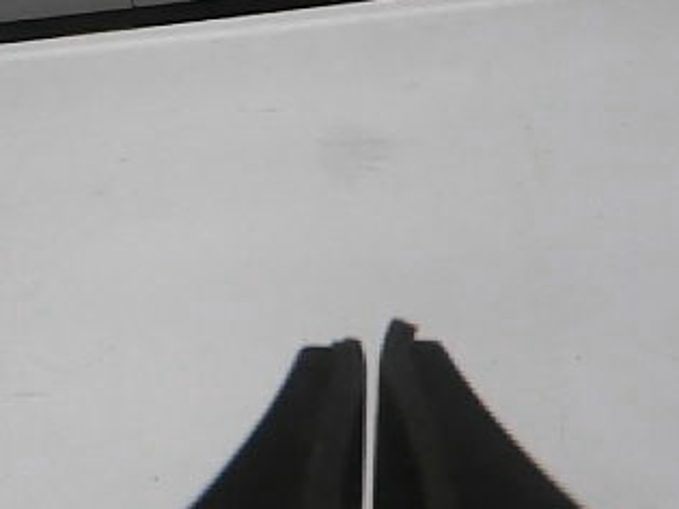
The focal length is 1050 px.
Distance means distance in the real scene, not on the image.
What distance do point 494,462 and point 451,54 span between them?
528 mm

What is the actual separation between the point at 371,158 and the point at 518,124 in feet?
0.27

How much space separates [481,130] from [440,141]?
0.076 ft

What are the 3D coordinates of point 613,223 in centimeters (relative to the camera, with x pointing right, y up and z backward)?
(13.2, 1.5, -50.8)

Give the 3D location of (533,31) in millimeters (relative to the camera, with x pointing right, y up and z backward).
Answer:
(113, 130, -606)

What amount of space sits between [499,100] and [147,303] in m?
0.22

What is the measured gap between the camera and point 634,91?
22.31 inches

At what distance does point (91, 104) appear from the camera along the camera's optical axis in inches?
23.54

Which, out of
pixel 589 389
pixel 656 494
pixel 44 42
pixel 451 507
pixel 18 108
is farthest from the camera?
pixel 44 42

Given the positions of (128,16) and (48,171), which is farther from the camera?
(128,16)

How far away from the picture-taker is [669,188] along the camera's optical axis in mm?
519

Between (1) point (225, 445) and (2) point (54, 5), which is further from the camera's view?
(2) point (54, 5)

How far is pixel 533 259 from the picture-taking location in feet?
1.63

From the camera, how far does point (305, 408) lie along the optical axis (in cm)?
10.7

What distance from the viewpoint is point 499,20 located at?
0.62 meters

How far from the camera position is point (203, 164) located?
56.0 centimetres

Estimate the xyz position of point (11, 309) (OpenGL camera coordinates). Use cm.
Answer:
(-15.4, -2.5, -50.7)

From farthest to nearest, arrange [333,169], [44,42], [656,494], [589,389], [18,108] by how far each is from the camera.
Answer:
[44,42] > [18,108] > [333,169] > [589,389] > [656,494]

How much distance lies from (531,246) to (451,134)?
0.09 meters

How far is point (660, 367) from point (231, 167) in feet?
0.78

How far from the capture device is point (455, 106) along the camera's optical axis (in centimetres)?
57.1

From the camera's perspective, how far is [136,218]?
0.54 metres

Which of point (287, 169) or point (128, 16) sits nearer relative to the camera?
point (287, 169)
